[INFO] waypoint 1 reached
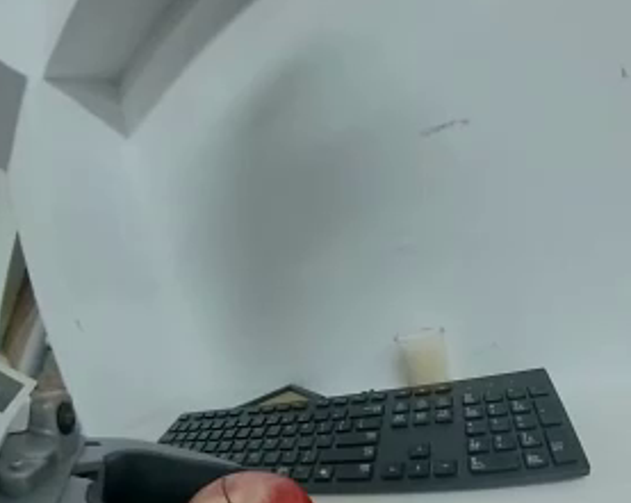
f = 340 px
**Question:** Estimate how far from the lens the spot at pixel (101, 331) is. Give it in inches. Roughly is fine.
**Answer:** 24 in

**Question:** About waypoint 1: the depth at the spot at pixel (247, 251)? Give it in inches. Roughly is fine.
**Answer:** 22 in

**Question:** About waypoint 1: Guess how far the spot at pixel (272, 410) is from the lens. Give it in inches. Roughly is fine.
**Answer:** 14 in

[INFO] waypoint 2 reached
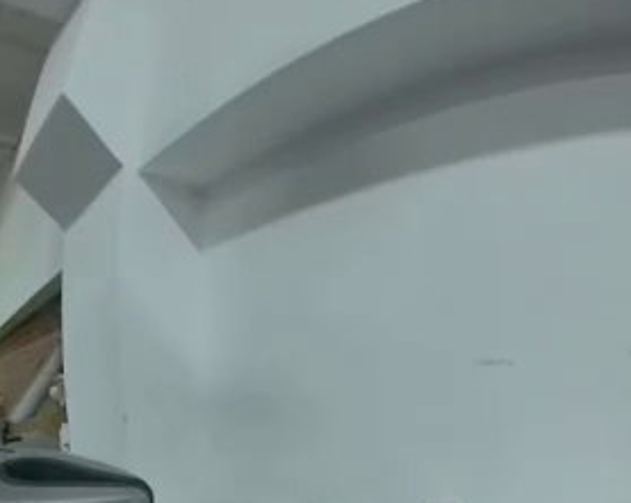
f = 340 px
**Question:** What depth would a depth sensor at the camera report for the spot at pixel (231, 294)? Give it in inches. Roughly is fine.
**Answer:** 29 in

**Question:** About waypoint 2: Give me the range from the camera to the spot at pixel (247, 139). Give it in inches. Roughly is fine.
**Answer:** 28 in

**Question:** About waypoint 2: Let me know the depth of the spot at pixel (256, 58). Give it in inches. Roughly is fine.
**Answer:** 23 in

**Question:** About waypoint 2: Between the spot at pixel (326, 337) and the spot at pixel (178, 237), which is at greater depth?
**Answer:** the spot at pixel (178, 237)

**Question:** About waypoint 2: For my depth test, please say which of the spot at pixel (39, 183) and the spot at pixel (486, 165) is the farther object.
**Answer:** the spot at pixel (39, 183)

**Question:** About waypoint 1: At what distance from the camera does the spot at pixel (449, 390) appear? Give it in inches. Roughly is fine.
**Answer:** 12 in

